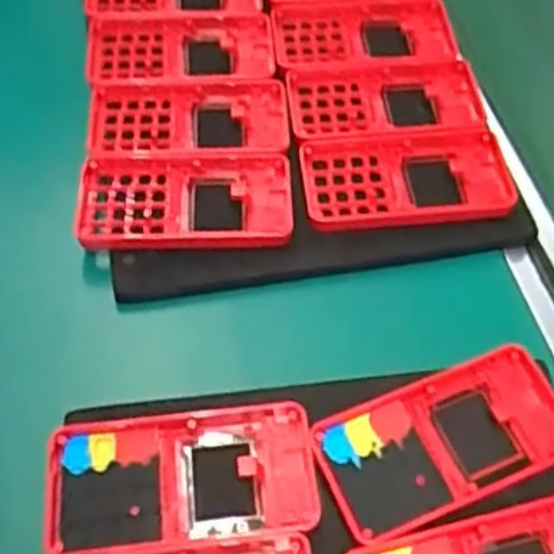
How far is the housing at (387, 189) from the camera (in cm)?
51.0
